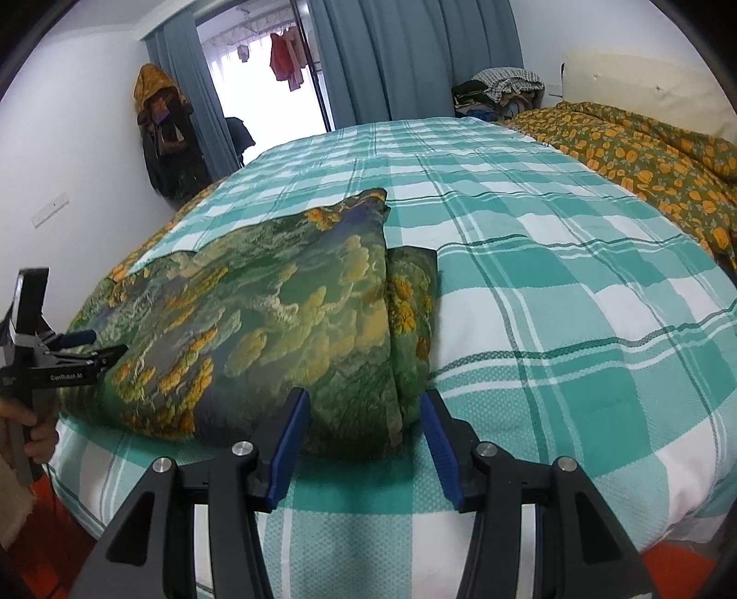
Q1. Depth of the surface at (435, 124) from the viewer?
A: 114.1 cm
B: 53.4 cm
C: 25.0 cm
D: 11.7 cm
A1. A

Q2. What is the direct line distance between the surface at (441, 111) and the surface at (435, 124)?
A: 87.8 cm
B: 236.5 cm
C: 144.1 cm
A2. A

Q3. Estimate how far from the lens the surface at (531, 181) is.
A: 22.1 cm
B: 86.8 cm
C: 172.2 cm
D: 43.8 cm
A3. D

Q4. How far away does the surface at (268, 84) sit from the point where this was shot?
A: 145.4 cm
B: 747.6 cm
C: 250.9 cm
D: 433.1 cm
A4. C

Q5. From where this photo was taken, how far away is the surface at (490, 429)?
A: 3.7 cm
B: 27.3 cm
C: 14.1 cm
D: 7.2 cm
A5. C

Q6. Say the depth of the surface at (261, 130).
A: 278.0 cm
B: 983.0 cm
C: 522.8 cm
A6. A

